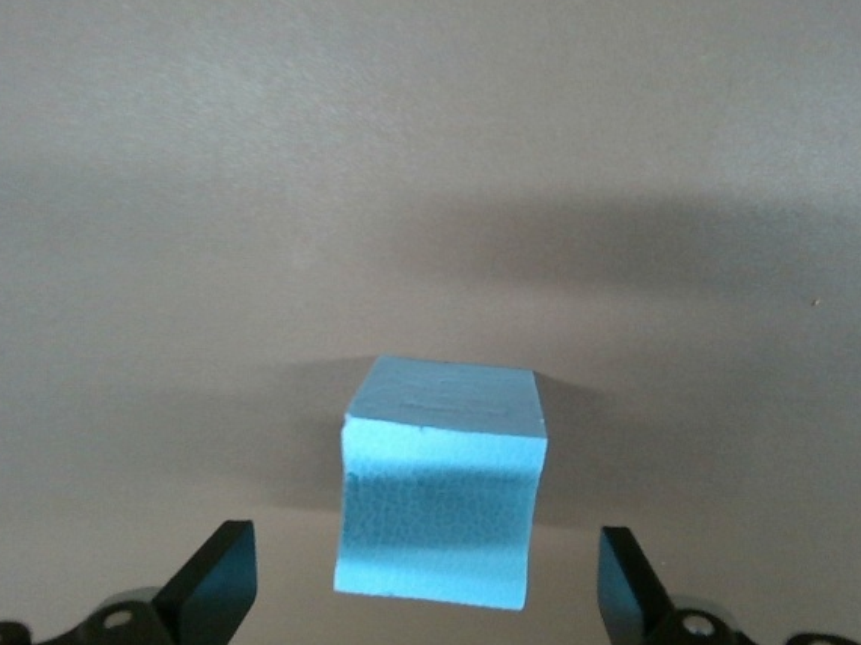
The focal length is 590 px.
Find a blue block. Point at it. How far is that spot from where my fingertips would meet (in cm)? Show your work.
Where the fingertips would meet: pixel (427, 560), depth ≈ 16.4 cm
Blue block: pixel (442, 492), depth ≈ 16.1 cm
Forward = object depth - fingertip depth = 16.1 - 16.4 = -0.3 cm
Right of the fingertips ≈ 0.4 cm
Down from the fingertips ≈ -2.0 cm
Distance = √(forward² + right² + down²) = √((-0.3)² + 0.4² + (-2.0)²) = 2.1 cm
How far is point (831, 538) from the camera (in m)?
0.236
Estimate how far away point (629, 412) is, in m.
0.223
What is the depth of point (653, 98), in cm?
19.6
